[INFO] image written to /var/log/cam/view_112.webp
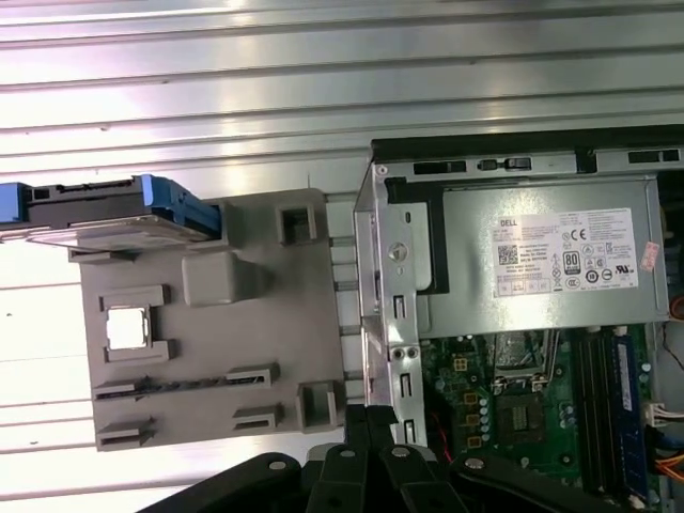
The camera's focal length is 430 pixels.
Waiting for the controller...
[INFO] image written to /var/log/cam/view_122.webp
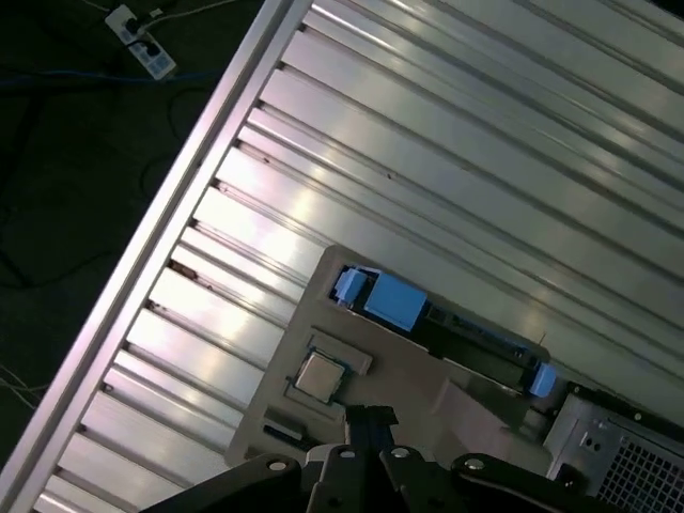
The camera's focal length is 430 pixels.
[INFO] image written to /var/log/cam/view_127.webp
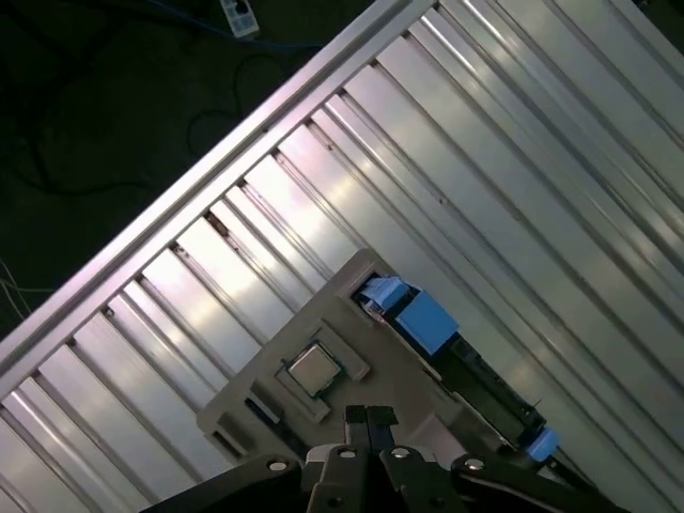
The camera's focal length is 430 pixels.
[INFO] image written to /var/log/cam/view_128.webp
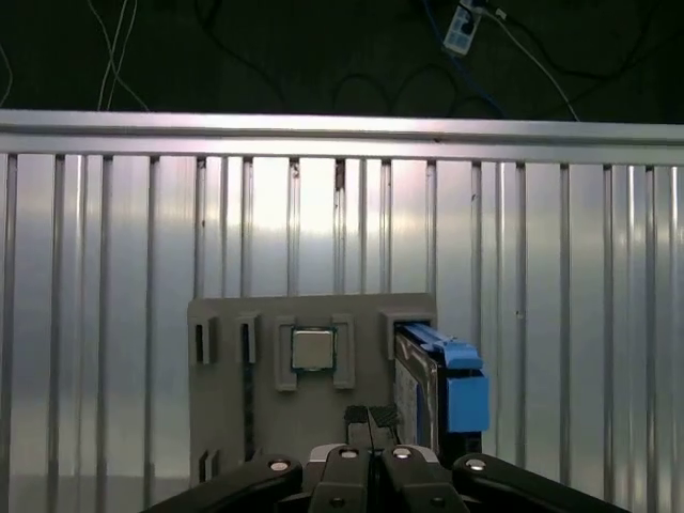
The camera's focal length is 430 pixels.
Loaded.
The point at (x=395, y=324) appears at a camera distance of 13 in.
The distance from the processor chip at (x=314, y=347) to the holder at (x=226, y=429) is 4 in.
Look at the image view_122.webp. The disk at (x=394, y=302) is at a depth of 8 in.
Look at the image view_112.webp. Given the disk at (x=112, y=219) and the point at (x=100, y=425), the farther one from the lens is the point at (x=100, y=425).
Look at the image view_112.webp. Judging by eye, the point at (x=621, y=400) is 14 in from the camera.
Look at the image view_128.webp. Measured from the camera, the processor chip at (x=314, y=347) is 13 in away.
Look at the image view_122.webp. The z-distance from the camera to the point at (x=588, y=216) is 15 in.
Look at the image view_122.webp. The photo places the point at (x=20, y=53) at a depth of 46 in.
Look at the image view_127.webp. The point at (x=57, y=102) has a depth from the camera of 47 in.
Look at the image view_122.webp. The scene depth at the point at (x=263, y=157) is 15 in.
